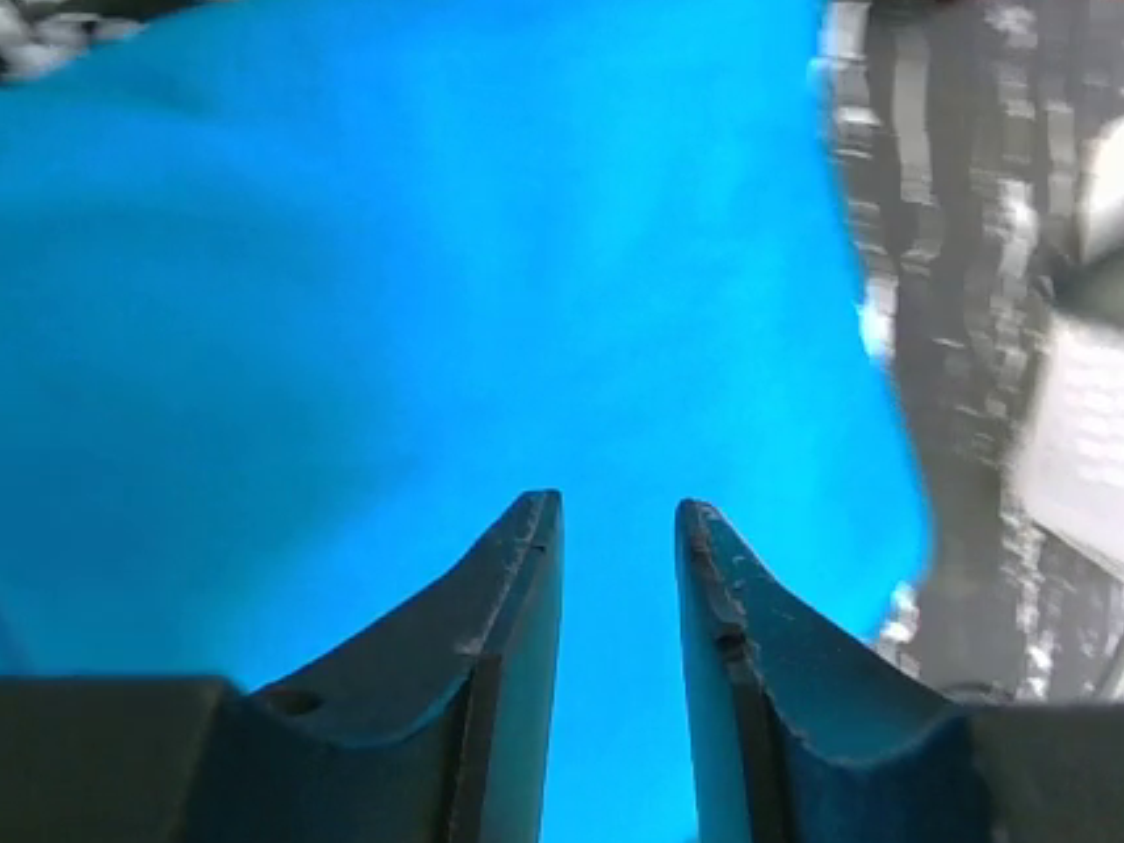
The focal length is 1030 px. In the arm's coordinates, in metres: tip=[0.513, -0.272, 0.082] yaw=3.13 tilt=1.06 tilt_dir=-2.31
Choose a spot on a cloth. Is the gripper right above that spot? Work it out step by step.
Cloth: pixel (187, 334)
Spot straight below the gripper: (436, 477)
Gap right in the picture ≈ -0.044 m
Gap up in the picture ≈ 0.028 m
Picture right, in the arm's axes = (cos(yaw), sin(yaw)) = (cos(3.13), sin(3.13)) = (-1.000, 0.012)
Picture up, in the arm's axes = (-sin(yaw), cos(yaw)) = (-0.012, -1.000)
Move = gap right · picture right + gap up · picture up = -0.044 · (-1.000, 0.012) + 0.028 · (-0.012, -1.000) = (0.044, -0.029) m
New position = tip + move = (0.513, -0.272) + (0.044, -0.029) = (0.557, -0.301) m
Length of the move = √(0.044² + (-0.029)²) = 0.053 m
Lined up (within 0.02 m)? 0.053 ≥ 0.02, so no
